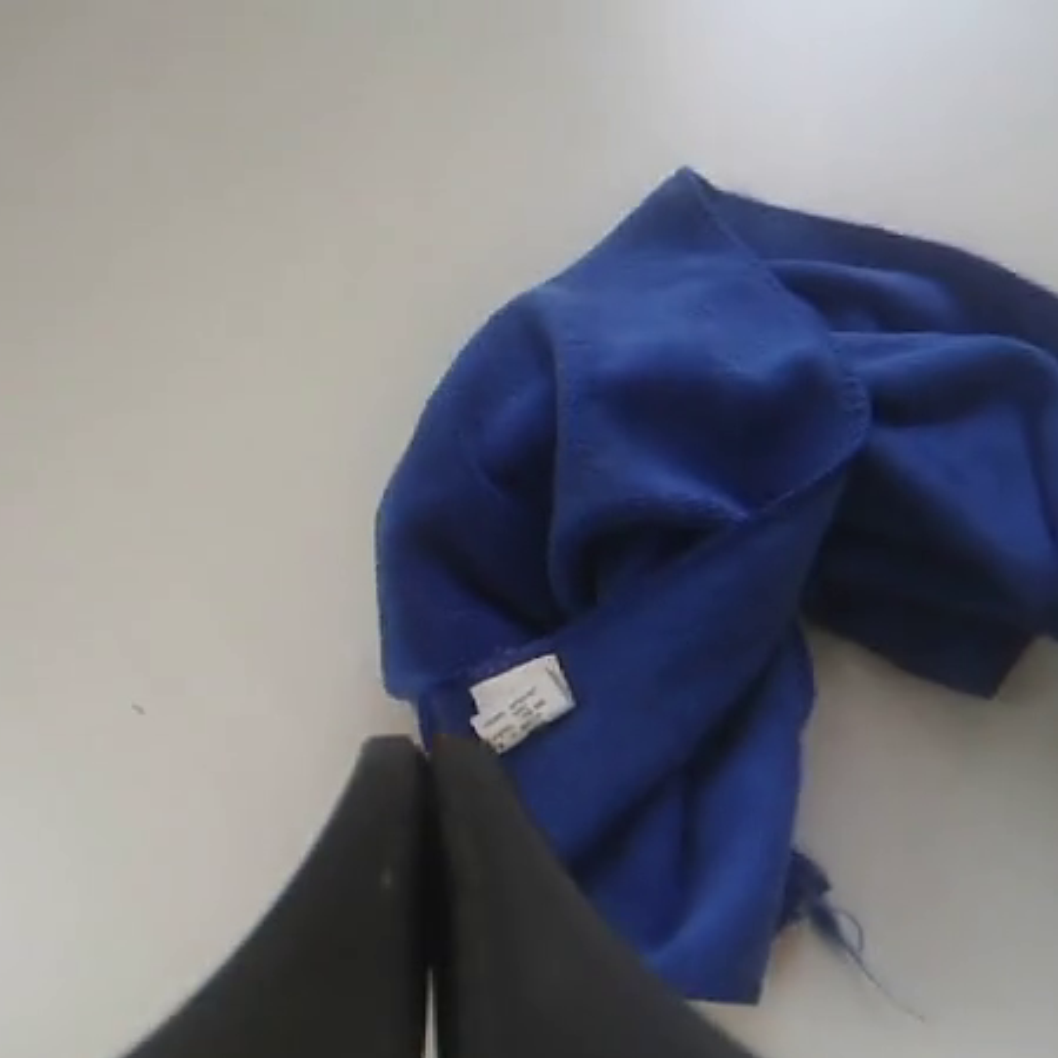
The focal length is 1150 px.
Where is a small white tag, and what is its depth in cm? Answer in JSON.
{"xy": [520, 699], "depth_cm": 32.3}
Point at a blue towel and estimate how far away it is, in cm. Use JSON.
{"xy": [760, 417], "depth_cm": 32.5}
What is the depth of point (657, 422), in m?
0.327
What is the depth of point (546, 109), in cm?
46.4
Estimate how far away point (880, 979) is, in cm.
30.9
